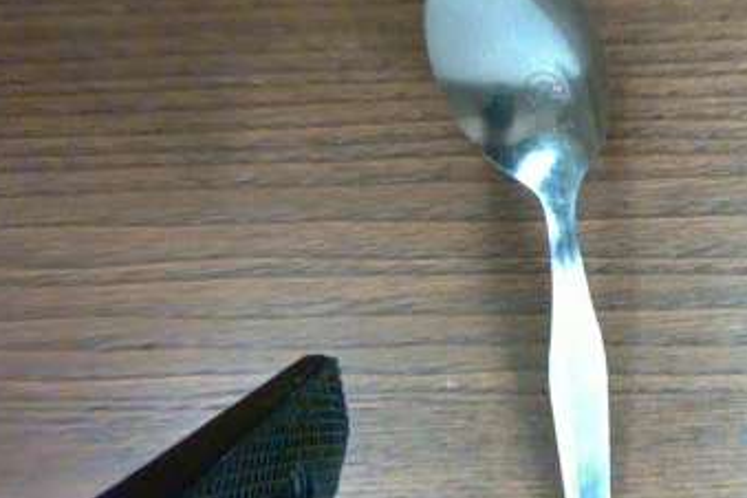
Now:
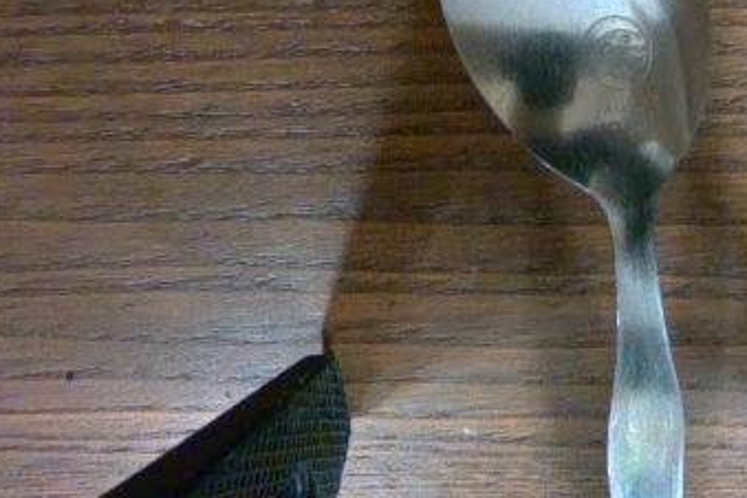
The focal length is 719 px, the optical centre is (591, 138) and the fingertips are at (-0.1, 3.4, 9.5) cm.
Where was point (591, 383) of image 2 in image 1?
[541, 343]
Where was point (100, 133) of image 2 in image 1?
[184, 161]
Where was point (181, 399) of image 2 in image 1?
[232, 365]
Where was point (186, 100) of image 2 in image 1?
[247, 135]
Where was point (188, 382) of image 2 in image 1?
[238, 350]
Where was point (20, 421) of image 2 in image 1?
[107, 386]
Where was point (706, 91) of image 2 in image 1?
[608, 122]
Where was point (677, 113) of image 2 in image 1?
[589, 136]
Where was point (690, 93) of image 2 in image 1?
[597, 123]
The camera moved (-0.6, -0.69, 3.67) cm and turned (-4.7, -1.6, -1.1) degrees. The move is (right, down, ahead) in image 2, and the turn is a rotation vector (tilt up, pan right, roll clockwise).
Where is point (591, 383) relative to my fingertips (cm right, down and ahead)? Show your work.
Match in image 1: (541, 343)
Lens distortion: small
Corrected for the turn = (541, 343) rotated by (4.7, 1.6, 1.1) degrees = (559, 279)
Shift in y = 279 - 383 = -104 px
Pixels from centre = 279 - 138 = 141 px
Depth = (focal length * move down - pixels from centre * move ahead) / shift = (719 * (-0.69) - 141 * 3.67) / (-104) = (-496.11 - 517.47) / (-104) = -1013.58 / (-104) = 9.7 cm
Right of the camera = (x - centre x) * depth / focal length = (591 - 591) * 9.7 / 719 = 0.0 cm
Down from the camera = (y - centre y) * depth / focal length = (383 - 138) * 9.7 / 719 = 3.3 cm
From the fingertips = (right, down, depth) - fingertips = (0.0, 3.3, 9.7) - (-0.1, 3.4, 9.5) = (0.1, -0.1, 0.2) cm
Between the fingers? yes
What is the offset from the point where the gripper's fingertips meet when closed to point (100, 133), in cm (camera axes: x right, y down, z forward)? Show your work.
Match in image 1: (184, 161)
Lens distortion: small
Corrected for the turn = (184, 161) rotated by (4.7, 1.6, 1.1) degrees = (210, 95)
Shift in x = 210 - 100 = 110 px
Pixels from centre = 210 - 591 = -381 px
Depth = (focal length * move right - pixels from centre * move ahead) / shift = (719 * (-0.6) - (-381) * 3.67) / 110 = (-431.4 - (-1398.27)) / 110 = 966.87 / 110 = 8.8 cm
Right of the camera = (x - centre x) * depth / focal length = (100 - 591) * 8.8 / 719 = -6.0 cm
Down from the camera = (y - centre y) * depth / focal length = (133 - 138) * 8.8 / 719 = -0.1 cm
From the fingertips = (right, down, depth) - fingertips = (-6.0, -0.1, 8.8) - (-0.1, 3.4, 9.5) = (-5.9, -3.5, -0.7) cm
Between the fingers? no
